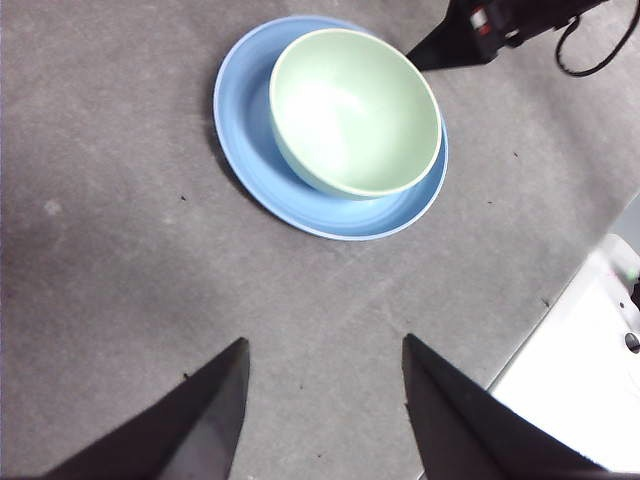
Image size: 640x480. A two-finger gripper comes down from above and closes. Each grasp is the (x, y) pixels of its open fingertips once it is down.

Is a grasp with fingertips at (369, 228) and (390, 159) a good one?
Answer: No

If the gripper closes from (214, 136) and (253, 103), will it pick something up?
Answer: No

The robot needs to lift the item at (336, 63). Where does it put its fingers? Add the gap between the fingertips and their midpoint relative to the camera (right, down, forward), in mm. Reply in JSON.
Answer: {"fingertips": [[355, 156], [406, 228]], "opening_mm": 73, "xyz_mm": [43, -39, 368]}

